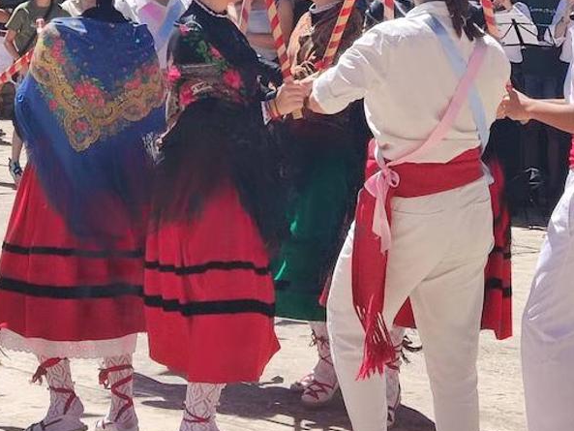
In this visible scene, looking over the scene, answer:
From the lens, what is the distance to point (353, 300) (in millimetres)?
5777

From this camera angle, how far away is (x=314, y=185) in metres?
7.21

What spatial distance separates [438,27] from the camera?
5675mm

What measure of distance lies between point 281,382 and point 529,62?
263 inches

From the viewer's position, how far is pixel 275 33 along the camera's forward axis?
6250mm

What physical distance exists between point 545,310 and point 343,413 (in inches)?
52.5

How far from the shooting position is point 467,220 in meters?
5.72

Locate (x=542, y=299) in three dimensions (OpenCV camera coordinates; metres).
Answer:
(0.89, 0.29, 6.38)

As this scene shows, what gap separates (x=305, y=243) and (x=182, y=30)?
1.33 meters

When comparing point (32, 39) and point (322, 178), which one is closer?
point (322, 178)

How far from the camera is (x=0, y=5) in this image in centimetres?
1446

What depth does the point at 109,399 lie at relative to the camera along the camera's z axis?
739 cm

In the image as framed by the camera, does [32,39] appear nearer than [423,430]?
No

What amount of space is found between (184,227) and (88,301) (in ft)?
1.85

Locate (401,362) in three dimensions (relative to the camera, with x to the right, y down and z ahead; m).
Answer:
(0.51, 0.66, 8.17)

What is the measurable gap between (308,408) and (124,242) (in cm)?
132

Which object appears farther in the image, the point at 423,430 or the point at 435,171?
the point at 423,430

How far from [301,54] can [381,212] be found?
1.68 metres

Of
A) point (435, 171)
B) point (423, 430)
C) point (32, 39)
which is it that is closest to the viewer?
point (435, 171)

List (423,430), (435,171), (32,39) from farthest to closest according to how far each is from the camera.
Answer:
(32,39) > (423,430) > (435,171)

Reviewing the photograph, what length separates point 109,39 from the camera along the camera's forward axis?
21.4 feet

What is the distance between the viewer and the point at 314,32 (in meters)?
7.19

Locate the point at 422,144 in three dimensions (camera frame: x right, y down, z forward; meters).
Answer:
(0.42, -0.22, 5.66)
